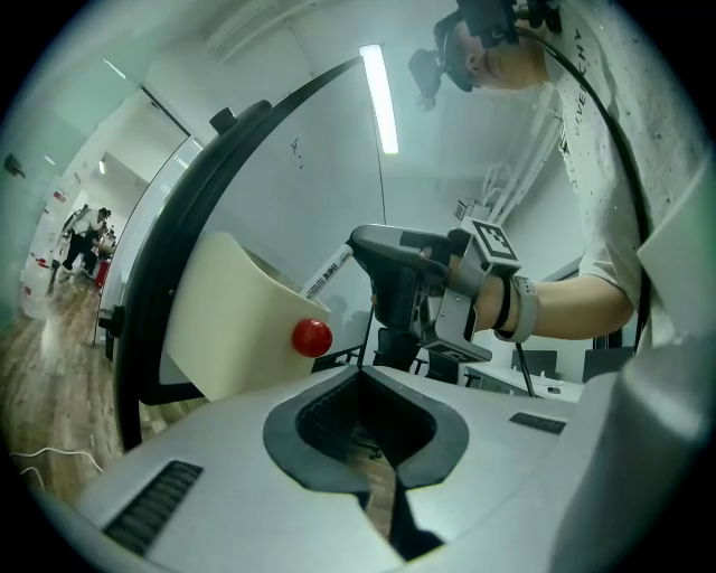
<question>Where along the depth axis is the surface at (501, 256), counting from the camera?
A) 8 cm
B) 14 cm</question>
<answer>B</answer>
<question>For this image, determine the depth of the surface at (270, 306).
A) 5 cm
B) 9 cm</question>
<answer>B</answer>
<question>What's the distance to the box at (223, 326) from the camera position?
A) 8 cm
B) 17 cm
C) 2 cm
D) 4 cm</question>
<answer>A</answer>
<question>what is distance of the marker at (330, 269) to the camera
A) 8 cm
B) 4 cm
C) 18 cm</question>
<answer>C</answer>
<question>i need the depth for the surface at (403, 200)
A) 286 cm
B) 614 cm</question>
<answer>A</answer>
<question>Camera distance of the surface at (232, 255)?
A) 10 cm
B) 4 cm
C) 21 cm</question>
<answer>A</answer>
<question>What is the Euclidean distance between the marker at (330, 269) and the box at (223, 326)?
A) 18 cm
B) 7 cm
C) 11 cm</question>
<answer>C</answer>
